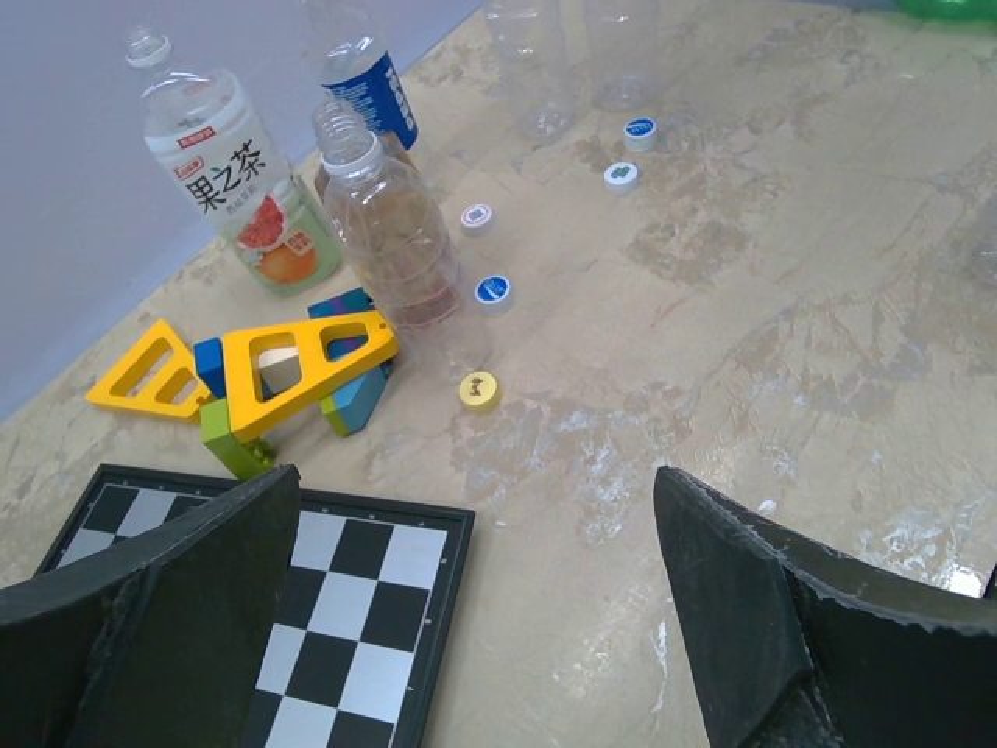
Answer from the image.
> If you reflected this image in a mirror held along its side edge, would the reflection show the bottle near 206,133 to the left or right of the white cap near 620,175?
right
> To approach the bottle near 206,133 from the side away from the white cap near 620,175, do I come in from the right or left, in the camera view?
left
